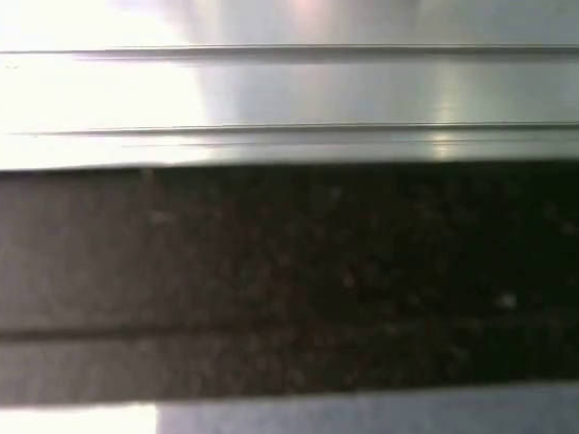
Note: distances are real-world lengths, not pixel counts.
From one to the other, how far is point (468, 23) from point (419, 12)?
25 mm

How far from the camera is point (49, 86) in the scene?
20.5cm

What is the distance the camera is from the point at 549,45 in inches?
7.91

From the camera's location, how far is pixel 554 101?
0.660ft

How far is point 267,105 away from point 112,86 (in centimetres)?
7.6

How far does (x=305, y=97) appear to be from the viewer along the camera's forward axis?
7.95 inches

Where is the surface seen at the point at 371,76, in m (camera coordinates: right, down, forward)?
(0.040, -0.069, 0.203)

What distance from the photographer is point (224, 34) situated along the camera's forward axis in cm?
20.4

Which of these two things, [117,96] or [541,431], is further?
[117,96]

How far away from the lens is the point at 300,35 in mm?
203

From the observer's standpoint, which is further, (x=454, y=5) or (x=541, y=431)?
(x=454, y=5)

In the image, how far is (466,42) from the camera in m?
0.20

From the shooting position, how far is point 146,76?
0.20 meters

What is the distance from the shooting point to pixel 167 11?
20.5cm

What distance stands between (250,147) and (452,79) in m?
0.10

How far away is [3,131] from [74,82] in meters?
0.04

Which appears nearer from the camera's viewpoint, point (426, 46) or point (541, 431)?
point (541, 431)

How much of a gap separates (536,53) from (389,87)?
0.08m

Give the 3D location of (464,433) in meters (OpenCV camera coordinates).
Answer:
(0.072, 0.089, 0.166)

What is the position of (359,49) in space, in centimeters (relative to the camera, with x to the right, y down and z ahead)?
(3.5, -8.2, 20.3)
